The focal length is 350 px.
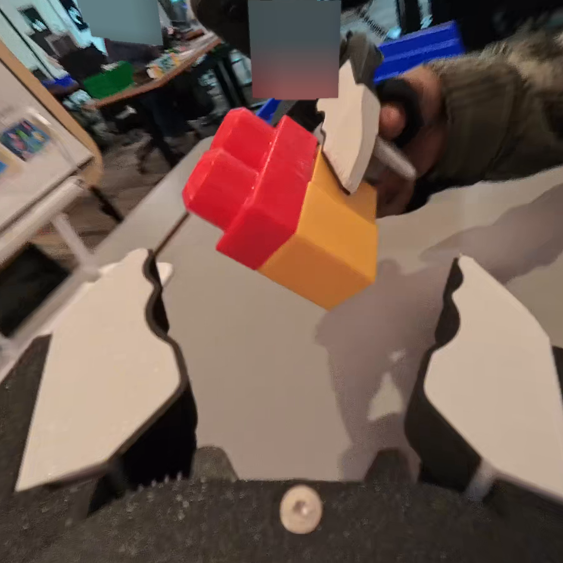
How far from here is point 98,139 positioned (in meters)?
4.450

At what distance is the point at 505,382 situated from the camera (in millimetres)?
71

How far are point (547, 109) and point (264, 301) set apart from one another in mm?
309

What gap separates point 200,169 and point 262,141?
1.22 inches

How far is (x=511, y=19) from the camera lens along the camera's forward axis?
1611 mm

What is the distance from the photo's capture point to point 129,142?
420.9 centimetres

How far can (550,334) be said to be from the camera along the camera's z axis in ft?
0.838

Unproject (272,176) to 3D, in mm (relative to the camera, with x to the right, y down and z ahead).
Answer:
(-3, -40, 129)

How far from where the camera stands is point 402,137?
7.63 inches

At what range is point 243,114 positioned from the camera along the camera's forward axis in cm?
13.8

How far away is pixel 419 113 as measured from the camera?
0.186 m

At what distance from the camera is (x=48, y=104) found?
436 millimetres

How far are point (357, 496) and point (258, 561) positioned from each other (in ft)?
0.052

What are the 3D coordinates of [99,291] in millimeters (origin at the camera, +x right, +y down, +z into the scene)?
(-50, 2, 100)

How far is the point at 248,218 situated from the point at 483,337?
0.266 feet

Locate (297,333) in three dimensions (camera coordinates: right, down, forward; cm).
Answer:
(1.7, 5.1, 35.2)

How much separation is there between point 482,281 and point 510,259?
0.265 meters
